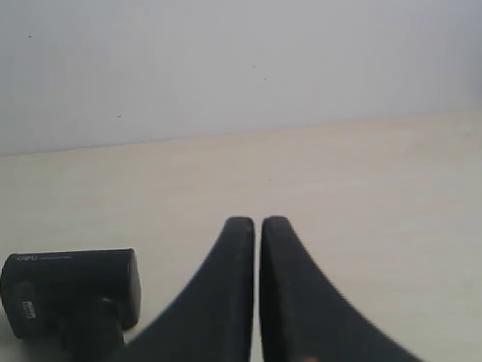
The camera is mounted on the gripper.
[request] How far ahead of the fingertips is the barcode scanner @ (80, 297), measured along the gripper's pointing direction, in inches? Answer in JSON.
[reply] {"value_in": 7.9}
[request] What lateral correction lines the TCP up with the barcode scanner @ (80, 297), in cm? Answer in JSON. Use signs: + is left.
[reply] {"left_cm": 12.8}
